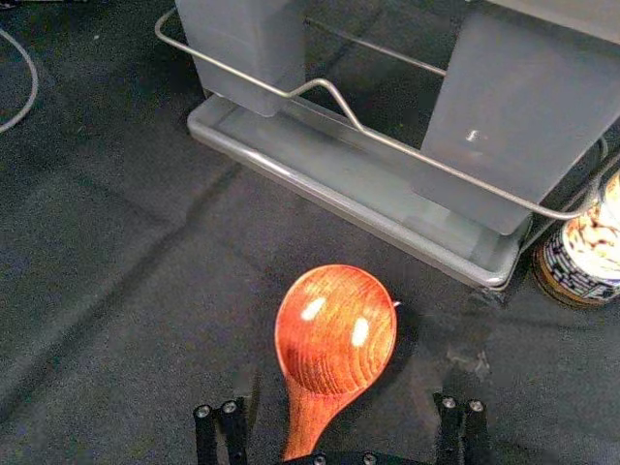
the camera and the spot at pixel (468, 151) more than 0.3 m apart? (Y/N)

N.

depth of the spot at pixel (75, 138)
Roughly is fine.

0.28 m.

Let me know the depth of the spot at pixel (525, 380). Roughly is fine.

0.20 m.

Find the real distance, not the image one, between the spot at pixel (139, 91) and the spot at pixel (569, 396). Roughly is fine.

0.36 m.

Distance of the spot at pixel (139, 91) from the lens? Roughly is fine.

0.31 m.

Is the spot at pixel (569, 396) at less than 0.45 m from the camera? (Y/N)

Y.

